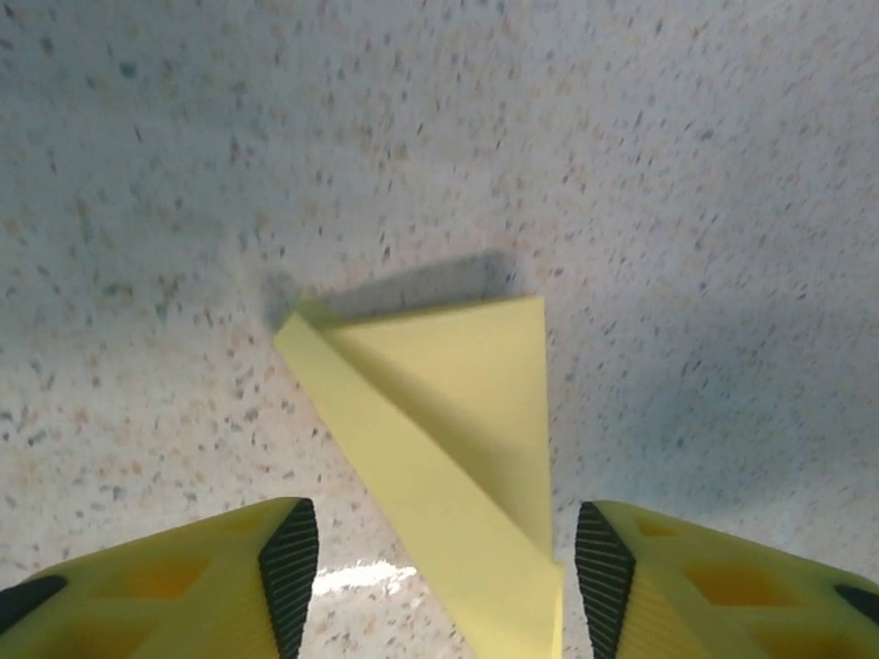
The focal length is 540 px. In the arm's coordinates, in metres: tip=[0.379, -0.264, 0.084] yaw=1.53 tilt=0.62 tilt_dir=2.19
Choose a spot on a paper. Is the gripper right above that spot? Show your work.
Paper: at (429, 398)
Spot straight below the gripper: (329, 425)
Gap right in the picture: about 0.029 m
Gap up in the picture: about 0.006 m
Picture right, in the arm's axes = (cos(yaw), sin(yaw)) = (cos(1.53), sin(1.53)) = (0.041, 0.999)
Picture up, in the arm's axes = (-sin(yaw), cos(yaw)) = (-0.999, 0.041)
Move = gap right * picture right + gap up * picture up = 0.029 * (0.041, 0.999) + 0.006 * (-0.999, 0.041) = (-0.005, 0.029) m
Target = tip + move = (0.379, -0.264) + (-0.005, 0.029) = (0.374, -0.235) m
Length of the move = sqrt((-0.005)^2 + 0.029^2) = 0.029 m
Lined up (within 0.02 m)? 0.029 >= 0.02, so no
